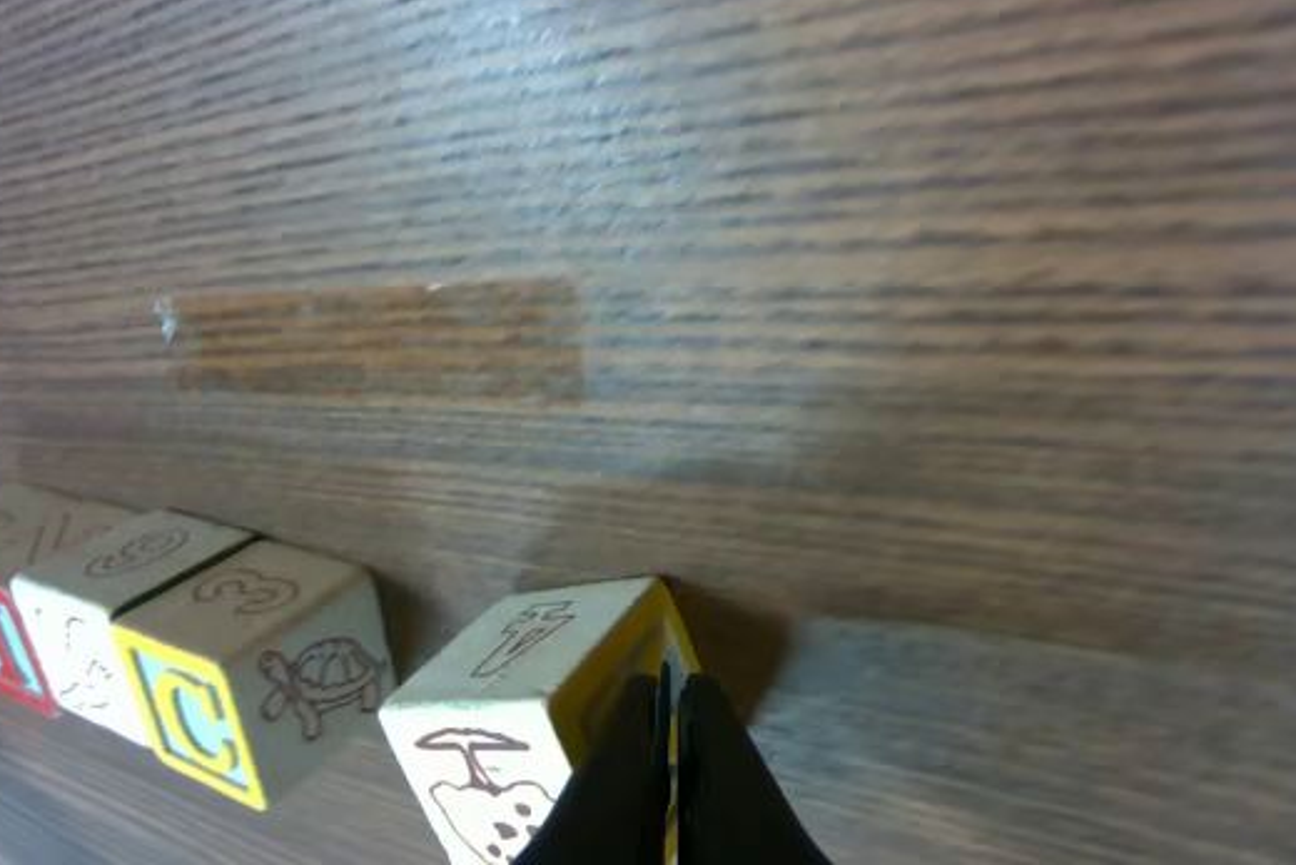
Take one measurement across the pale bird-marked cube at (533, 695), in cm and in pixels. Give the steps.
True size ≈ 4.1 cm
Endpoints: (422, 807), (650, 579)
Size in pixels = sqrt((650 - 422)^2 + (807 - 579)^2) = 322 px
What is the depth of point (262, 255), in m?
0.127
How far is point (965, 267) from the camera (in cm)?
8.2
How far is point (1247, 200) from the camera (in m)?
0.069
